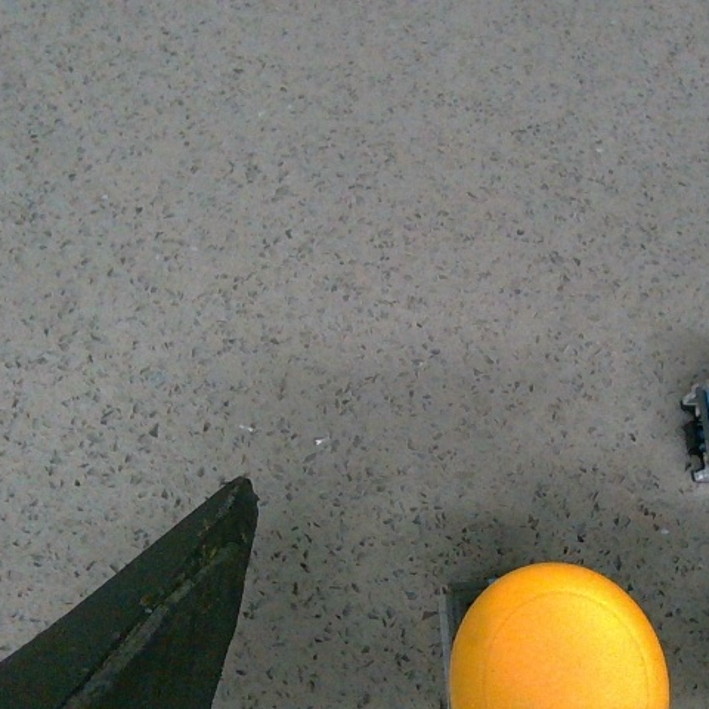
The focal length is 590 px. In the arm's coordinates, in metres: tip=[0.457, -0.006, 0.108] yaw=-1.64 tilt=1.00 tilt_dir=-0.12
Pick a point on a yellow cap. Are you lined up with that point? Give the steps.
Yellow cap: pixel (559, 643)
Spot straight below the gripper: (440, 562)
Gap right in the picture ≈ 0.011 m
Gap up in the picture ≈ -0.024 m
Picture right, in the arm's axes = (cos(yaw), sin(yaw)) = (cos(-1.64), sin(-1.64)) = (-0.069, -0.998)
Picture up, in the arm's axes = (-sin(yaw), cos(yaw)) = (0.998, -0.069)
Move = gap right × picture right + gap up × picture up = 0.011 × (-0.069, -0.998) + (-0.024) × (0.998, -0.069) = (-0.025, -0.009) m
Goal = tip + move = (0.457, -0.006) + (-0.025, -0.009) = (0.432, -0.015) m
Distance to move = √((-0.025)² + (-0.009)²) = 0.027 m
Lined up (within 0.02 m)? 0.027 ≥ 0.02, so no
